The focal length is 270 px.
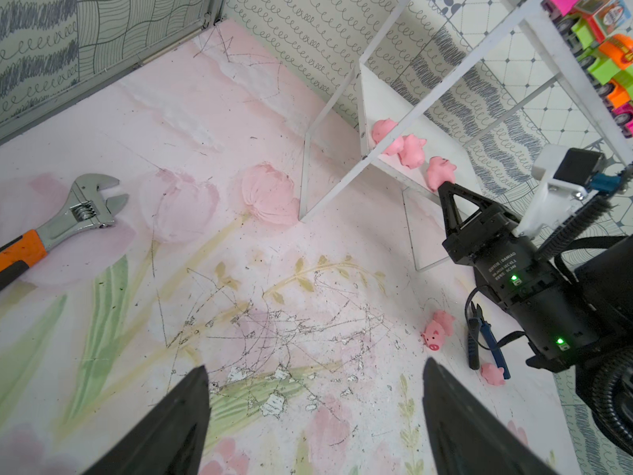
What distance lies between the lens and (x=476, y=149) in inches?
25.61

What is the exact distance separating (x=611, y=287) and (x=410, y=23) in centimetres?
52.7

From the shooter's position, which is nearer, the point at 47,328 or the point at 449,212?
the point at 47,328

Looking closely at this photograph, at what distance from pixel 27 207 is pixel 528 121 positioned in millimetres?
836

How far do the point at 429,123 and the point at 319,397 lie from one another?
1.494 feet

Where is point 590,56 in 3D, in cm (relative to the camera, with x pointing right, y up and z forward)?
(25.7, 15.9, 24.4)

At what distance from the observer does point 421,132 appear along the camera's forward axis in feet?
1.44

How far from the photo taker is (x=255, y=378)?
0.30 meters

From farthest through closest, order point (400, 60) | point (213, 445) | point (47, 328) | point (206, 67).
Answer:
point (400, 60) → point (206, 67) → point (213, 445) → point (47, 328)

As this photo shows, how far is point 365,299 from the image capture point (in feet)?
1.44

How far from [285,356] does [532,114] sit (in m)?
0.68

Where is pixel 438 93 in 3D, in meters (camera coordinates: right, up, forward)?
(0.113, 0.125, 0.243)

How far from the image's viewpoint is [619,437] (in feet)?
0.69

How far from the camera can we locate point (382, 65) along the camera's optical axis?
0.57 m

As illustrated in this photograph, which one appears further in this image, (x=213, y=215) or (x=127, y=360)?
(x=213, y=215)

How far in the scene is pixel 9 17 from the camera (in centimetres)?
24.4

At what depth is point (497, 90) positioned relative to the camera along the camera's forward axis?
55.5 centimetres

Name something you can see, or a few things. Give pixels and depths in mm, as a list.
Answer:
- black motor (508, 267): 263 mm
